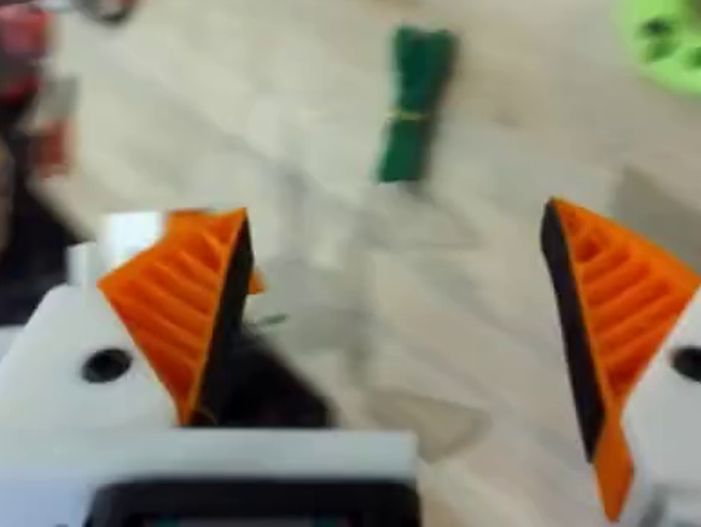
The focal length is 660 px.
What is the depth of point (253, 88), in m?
0.55
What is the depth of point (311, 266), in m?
0.51
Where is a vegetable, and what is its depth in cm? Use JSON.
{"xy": [413, 129], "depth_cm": 41.4}
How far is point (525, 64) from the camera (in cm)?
37.2
